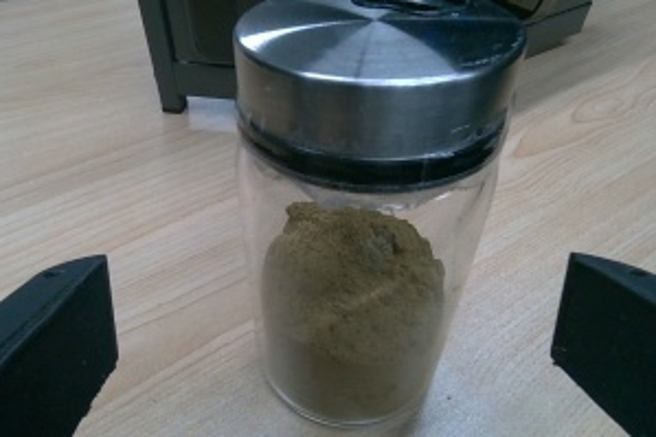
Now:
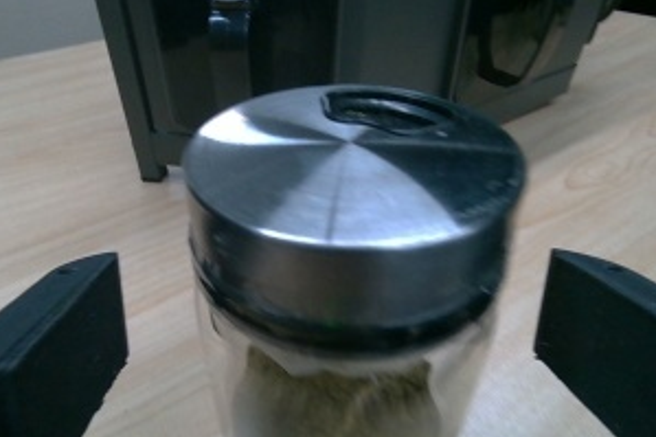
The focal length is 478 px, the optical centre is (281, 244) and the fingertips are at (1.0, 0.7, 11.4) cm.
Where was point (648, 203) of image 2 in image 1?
[650, 135]
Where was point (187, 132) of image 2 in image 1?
[208, 62]
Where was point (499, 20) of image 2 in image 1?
out of view
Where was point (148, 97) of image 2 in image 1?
[171, 31]
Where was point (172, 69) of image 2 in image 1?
[195, 2]
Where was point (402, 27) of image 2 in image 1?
out of view
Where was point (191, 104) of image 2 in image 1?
[213, 37]
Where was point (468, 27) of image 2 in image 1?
out of view
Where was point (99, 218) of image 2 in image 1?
[124, 144]
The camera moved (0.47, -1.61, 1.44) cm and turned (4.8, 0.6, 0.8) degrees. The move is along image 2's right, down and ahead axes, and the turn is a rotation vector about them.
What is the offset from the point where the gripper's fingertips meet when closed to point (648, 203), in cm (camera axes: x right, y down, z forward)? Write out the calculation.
Match in image 1: (650, 135)
Lens distortion: small
Corrected for the turn = (650, 135) rotated by (-4.8, -0.6, -0.8) degrees = (635, 172)
Shift in y = 172 - 203 = -31 px
Pixels from centre = 172 - 244 = -72 px
Depth = (focal length * move down - pixels from centre * move ahead) / shift = (478 * (-1.61) - (-72) * 1.44) / (-31) = (-769.58 - (-103.68)) / (-31) = -665.9 / (-31) = 21.5 cm
Right of the camera ~ 16.7 cm
Down from the camera ~ -1.9 cm
Offset = (right, down, depth) - fingertips = (16.7, -1.9, 21.5) - (1.0, 0.7, 11.4) = (15.7, -2.6, 10.1) cm
Is that point where the fingertips would close? no
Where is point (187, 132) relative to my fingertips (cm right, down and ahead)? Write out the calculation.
Match in image 1: (208, 62)
Lens distortion: small
Corrected for the turn = (208, 62) rotated by (-4.8, -0.6, -0.8) degrees = (203, 107)
Shift in y = 107 - 132 = -25 px
Pixels from centre = 107 - 244 = -137 px
Depth = (focal length * move down - pixels from centre * move ahead) / shift = (478 * (-1.61) - (-137) * 1.44) / (-25) = (-769.58 - (-197.28)) / (-25) = -572.3 / (-25) = 22.9 cm
Right of the camera = (x - centre x) * depth / focal length = (187 - 281) * 22.9 / 478 = -4.5 cm
Down from the camera = (y - centre y) * depth / focal length = (132 - 244) * 22.9 / 478 = -5.4 cm
Offset = (right, down, depth) - fingertips = (-4.5, -5.4, 22.9) - (1.0, 0.7, 11.4) = (-5.5, -6.1, 11.5) cm
Is that point where the fingertips would close? no
